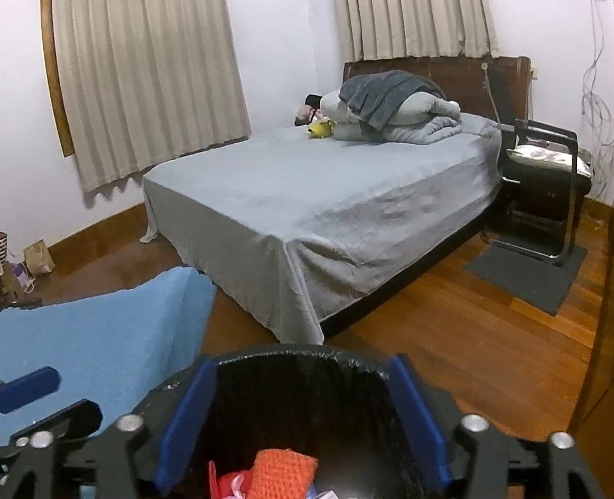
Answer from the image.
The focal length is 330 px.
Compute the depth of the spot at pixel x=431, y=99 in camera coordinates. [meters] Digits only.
1.44
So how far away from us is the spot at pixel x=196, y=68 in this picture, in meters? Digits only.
2.24
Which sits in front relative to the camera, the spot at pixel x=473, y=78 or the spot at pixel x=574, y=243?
spot at pixel x=574, y=243
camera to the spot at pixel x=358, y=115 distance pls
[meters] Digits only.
1.54
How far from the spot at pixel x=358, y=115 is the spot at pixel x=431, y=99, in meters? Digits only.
0.39
